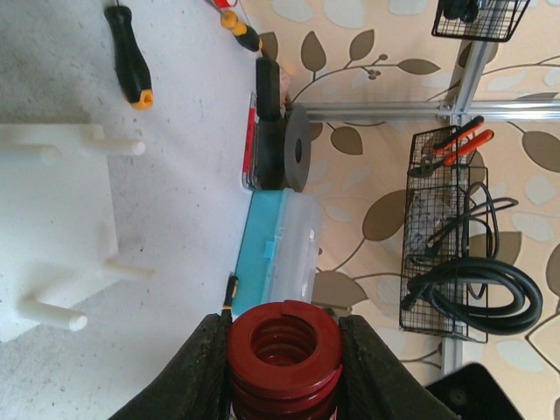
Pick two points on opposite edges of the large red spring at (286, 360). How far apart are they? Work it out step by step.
Real size ~ 2.6 cm
Endpoints: (228, 360), (340, 360)
Size in the image = 340 - 228 = 112 px
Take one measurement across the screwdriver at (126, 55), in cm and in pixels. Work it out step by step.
Real size ~ 2.6 cm
Endpoints: (115, 59), (140, 52)
Size in the image = sqrt((140 - 115)**2 + (59 - 52)**2) = 26 px
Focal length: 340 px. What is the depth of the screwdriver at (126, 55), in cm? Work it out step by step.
Depth = focal length * real size / size in the image = 340 * 2.6 / 26 = 34.0 cm
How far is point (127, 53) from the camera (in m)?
0.342
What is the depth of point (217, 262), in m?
0.594
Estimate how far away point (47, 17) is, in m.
0.283
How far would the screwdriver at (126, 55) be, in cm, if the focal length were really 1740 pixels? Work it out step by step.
Depth = focal length * real size / size in the image = 1740 * 2.6 / 26 = 174.0 cm
